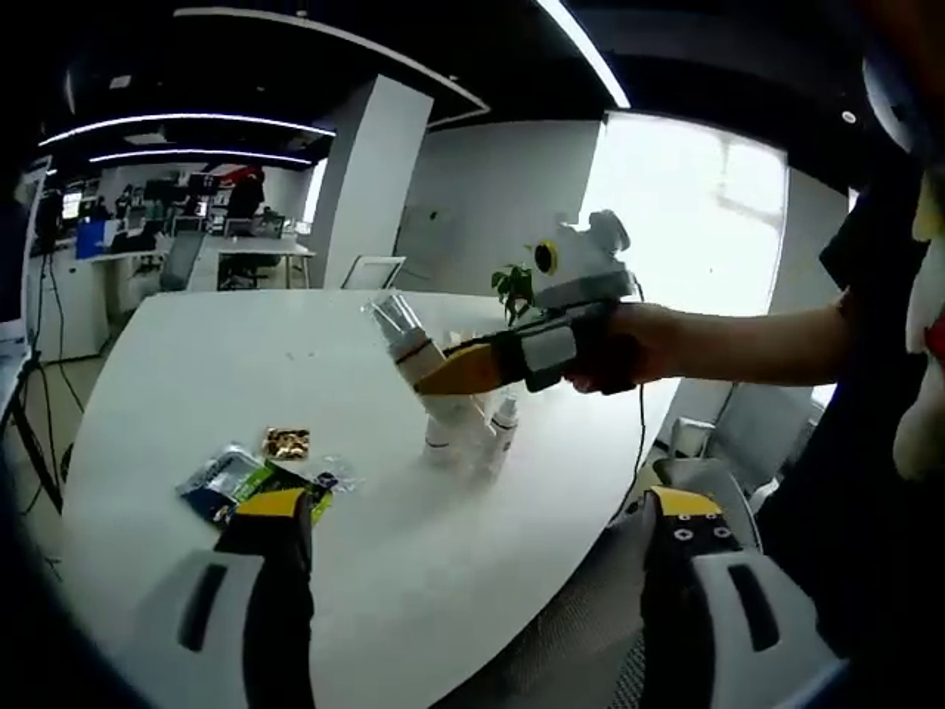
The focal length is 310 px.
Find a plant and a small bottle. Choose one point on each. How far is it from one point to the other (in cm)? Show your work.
Plant: pixel (513, 287), depth ≈ 116.3 cm
Small bottle: pixel (507, 417), depth ≈ 37.1 cm
Difference across the image ≈ 34.2 cm
Depth difference = 116.3 - 37.1 = 79.2 cm
Total distance = sqrt(difference across the image^2 + depth difference^2) = sqrt(34.2^2 + 79.2^2) = 86.3 cm
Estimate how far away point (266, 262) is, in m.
2.62
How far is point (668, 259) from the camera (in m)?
2.08
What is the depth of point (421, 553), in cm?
26.2
